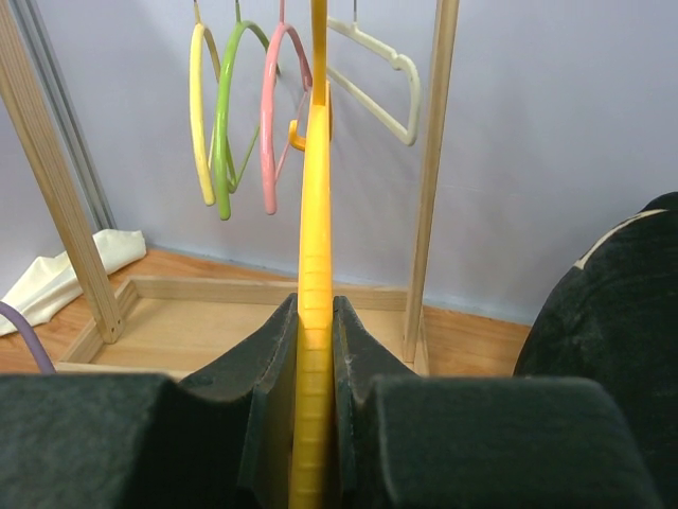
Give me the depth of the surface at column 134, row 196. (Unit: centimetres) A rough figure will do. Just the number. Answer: 95
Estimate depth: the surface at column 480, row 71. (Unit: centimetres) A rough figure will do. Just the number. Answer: 59
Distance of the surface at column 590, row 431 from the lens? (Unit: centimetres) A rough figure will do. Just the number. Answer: 3
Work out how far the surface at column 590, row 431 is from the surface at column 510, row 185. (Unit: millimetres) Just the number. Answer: 693
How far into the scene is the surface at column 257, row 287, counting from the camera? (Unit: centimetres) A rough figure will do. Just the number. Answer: 78
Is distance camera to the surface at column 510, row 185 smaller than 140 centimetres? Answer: yes
